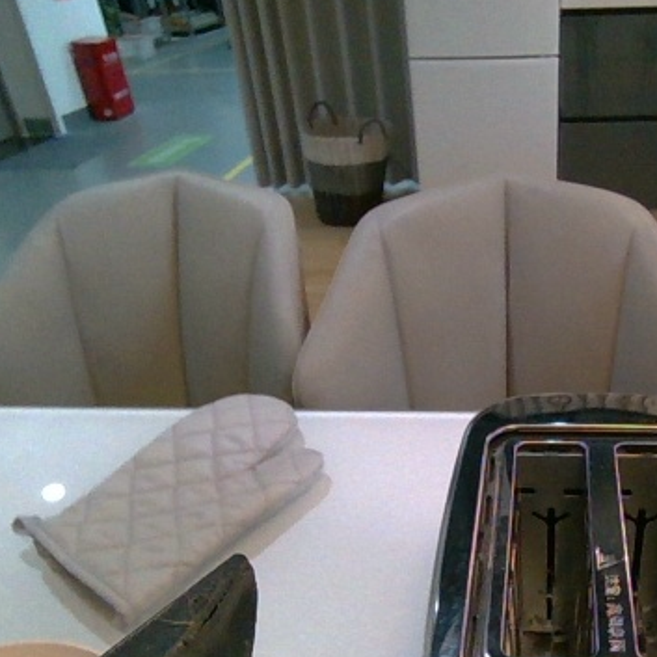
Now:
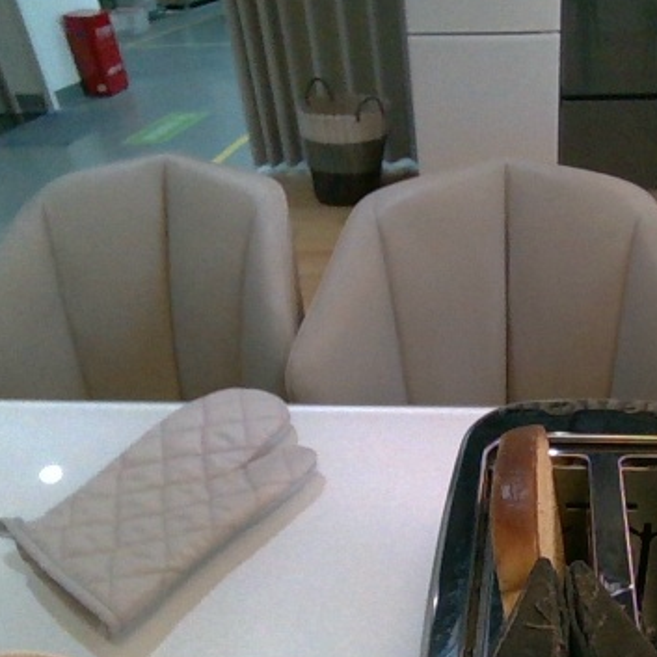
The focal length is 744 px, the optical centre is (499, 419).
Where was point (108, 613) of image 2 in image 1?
[124, 603]
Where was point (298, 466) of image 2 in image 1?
[306, 467]
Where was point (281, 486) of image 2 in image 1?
[289, 486]
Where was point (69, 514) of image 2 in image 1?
[85, 511]
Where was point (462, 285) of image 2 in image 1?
[464, 296]
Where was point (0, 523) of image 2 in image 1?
[18, 521]
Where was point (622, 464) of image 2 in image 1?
[617, 451]
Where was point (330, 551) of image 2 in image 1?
[336, 548]
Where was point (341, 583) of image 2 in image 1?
[347, 577]
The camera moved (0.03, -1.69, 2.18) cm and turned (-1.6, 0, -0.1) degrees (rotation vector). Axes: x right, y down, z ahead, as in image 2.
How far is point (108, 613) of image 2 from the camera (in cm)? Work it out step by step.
In image 1: (124, 603)
Lens distortion: small
With the camera's turn undone = (124, 603) rotated by (1.6, 0, 0.1) degrees = (126, 580)
Disparity in y = 580 - 613 = -33 px
Pixels from centre = 580 - 419 = 161 px
Depth = (focal length × move down - pixels from centre × move ahead) / disparity = (744 × (-1.69) - 161 × 2.18) / (-33) = (-1257.36 - 350.98) / (-33) = -1608.34 / (-33) = 48.7 cm
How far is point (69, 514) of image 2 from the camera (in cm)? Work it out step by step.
In image 1: (85, 511)
Lens distortion: small
With the camera's turn undone = (85, 511) rotated by (1.6, 0, 0.1) degrees = (86, 489)
Disparity in y = 489 - 514 = -25 px
Pixels from centre = 489 - 419 = 70 px
Depth = (focal length × move down - pixels from centre × move ahead) / disparity = (744 × (-1.69) - 70 × 2.18) / (-25) = (-1257.36 - 152.6) / (-25) = -1409.96 / (-25) = 56.4 cm
